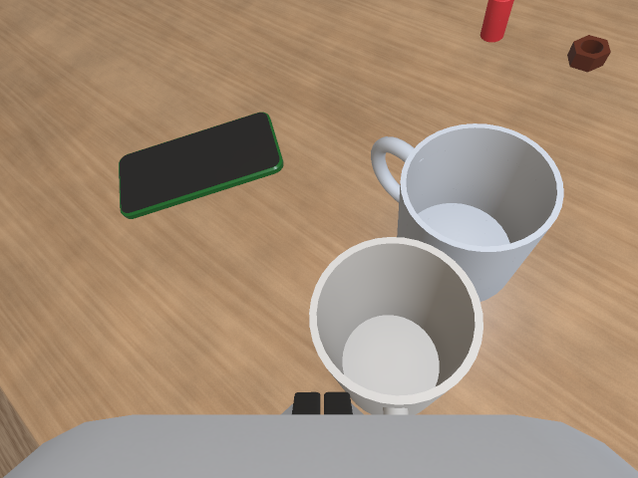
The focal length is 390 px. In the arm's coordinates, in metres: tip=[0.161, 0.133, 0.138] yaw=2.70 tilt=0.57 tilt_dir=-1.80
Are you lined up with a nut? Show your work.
Nut: pixel (591, 48)
Where the gripper would land: (350, 421)
Error right in the picture ≈ 0.219 m
Error up in the picture ≈ 0.288 m
Picture right, in the arm's axes = (cos(yaw), sin(yaw)) = (cos(2.70), sin(2.70)) = (-0.904, 0.427)
Picture up, in the arm's axes = (-sin(yaw), cos(yaw)) = (-0.427, -0.904)
Move = error right × picture right + error up × picture up = 0.219 × (-0.904, 0.427) + 0.288 × (-0.427, -0.904) = (-0.321, -0.167) m
New position = tip + move = (0.161, 0.133) + (-0.321, -0.167) = (-0.160, -0.034) m
Length of the move = √((-0.321)² + (-0.167)²) = 0.362 m
Lined up (within 0.02 m)? 0.362 ≥ 0.02, so no
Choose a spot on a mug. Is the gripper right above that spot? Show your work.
Mug: pixel (396, 324)
Where the gripper would land: (350, 421)
Error right in the picture ≈ 0.033 m
Error up in the picture ≈ 0.057 m
Picture right, in the arm's axes = (cos(yaw), sin(yaw)) = (cos(2.70), sin(2.70)) = (-0.904, 0.427)
Picture up, in the arm's axes = (-sin(yaw), cos(yaw)) = (-0.427, -0.904)
Move = error right × picture right + error up × picture up = 0.033 × (-0.904, 0.427) + 0.057 × (-0.427, -0.904) = (-0.054, -0.037) m
New position = tip + move = (0.161, 0.133) + (-0.054, -0.037) = (0.107, 0.096) m
Length of the move = √((-0.054)² + (-0.037)²) = 0.065 m
Lined up (within 0.02 m)? 0.065 ≥ 0.02, so no
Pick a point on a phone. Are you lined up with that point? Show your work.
Phone: pixel (198, 165)
Where the gripper would land: (350, 421)
Error right in the picture ≈ -0.122 m
Error up in the picture ≈ 0.201 m
Picture right, in the arm's axes = (cos(yaw), sin(yaw)) = (cos(2.70), sin(2.70)) = (-0.904, 0.427)
Picture up, in the arm's axes = (-sin(yaw), cos(yaw)) = (-0.427, -0.904)
Move = error right × picture right + error up × picture up = -0.122 × (-0.904, 0.427) + 0.201 × (-0.427, -0.904) = (0.024, -0.234) m
New position = tip + move = (0.161, 0.133) + (0.024, -0.234) = (0.185, -0.101) m
Length of the move = √(0.024² + (-0.234)²) = 0.235 m
Lined up (within 0.02 m)? 0.235 ≥ 0.02, so no
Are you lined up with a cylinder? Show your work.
Cylinder: pixel (495, 20)
Where the gripper would land: (350, 421)
Error right in the picture ≈ 0.143 m
Error up in the picture ≈ 0.318 m
Picture right, in the arm's axes = (cos(yaw), sin(yaw)) = (cos(2.70), sin(2.70)) = (-0.904, 0.427)
Picture up, in the arm's axes = (-sin(yaw), cos(yaw)) = (-0.427, -0.904)
Move = error right × picture right + error up × picture up = 0.143 × (-0.904, 0.427) + 0.318 × (-0.427, -0.904) = (-0.265, -0.226) m
New position = tip + move = (0.161, 0.133) + (-0.265, -0.226) = (-0.104, -0.093) m
Length of the move = √((-0.265)² + (-0.226)²) = 0.348 m
Lined up (within 0.02 m)? 0.348 ≥ 0.02, so no
